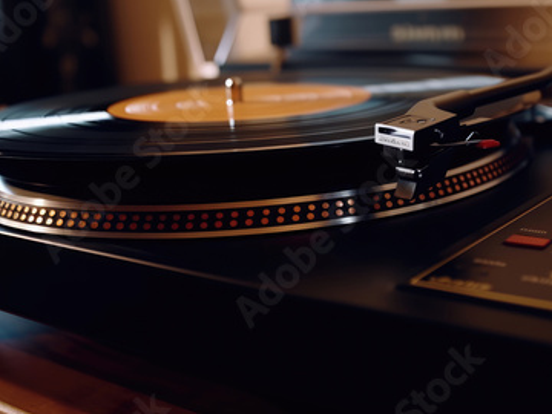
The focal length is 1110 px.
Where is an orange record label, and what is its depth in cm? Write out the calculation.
Position in the image: (243, 101)
Endpoints: (108, 111), (368, 95)
Span in the image = sqrt((368 - 108)^2 + (111 - 95)^2) = 260 px
True span: about 10.0 cm
Distance = focal length * true span / span in the image = 1110 * 10.0 / 260 = 42.7 cm
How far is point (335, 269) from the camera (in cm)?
27.8
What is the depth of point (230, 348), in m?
0.275
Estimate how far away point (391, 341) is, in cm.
25.3
